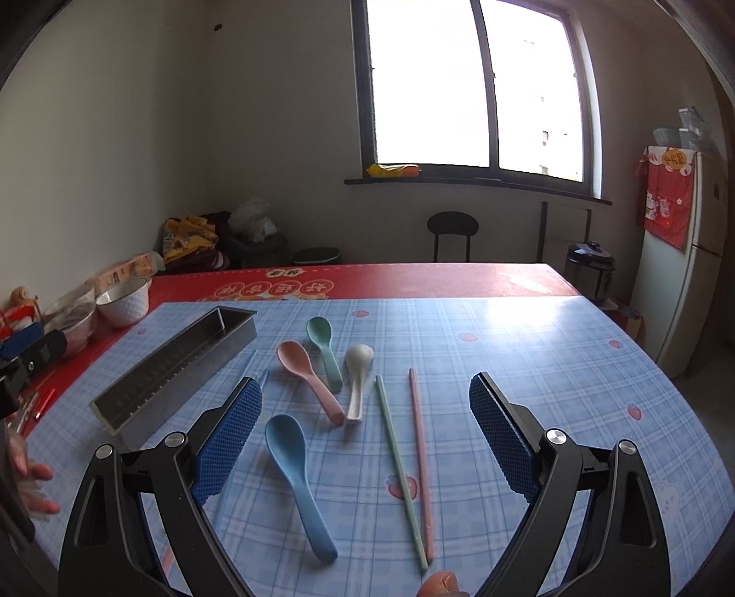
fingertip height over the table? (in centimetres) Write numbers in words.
Fourteen centimetres.

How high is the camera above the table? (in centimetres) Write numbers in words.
Twenty-three centimetres.

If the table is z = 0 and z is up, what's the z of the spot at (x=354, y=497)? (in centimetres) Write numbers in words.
Zero centimetres.

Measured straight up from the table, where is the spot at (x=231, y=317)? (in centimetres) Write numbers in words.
Three centimetres.

